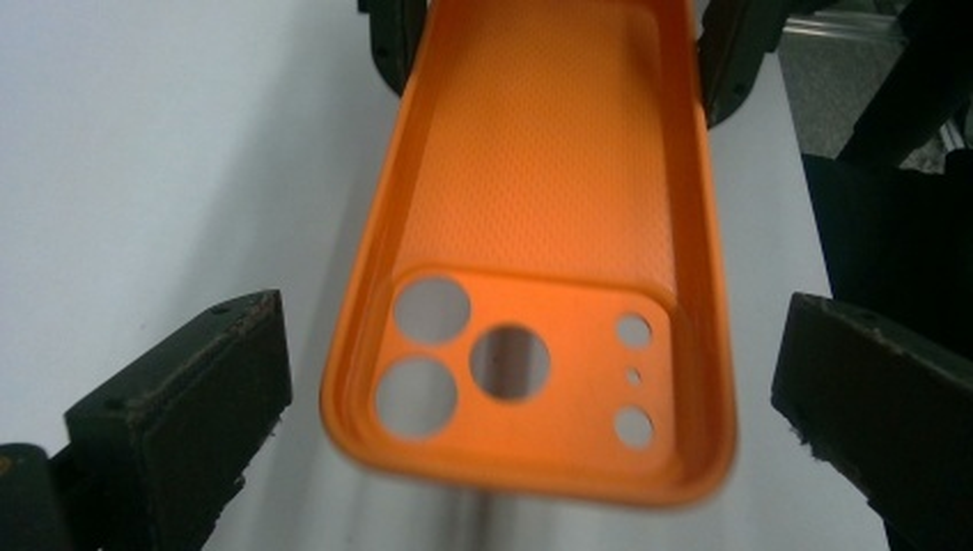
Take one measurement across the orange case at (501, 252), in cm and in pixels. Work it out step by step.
True span ≈ 7.6 cm
Endpoints: (359, 252), (717, 252)
Span in pixels = 717 - 359 = 358 px
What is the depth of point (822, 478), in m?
0.172
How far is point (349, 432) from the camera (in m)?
0.091
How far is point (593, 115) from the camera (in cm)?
13.9
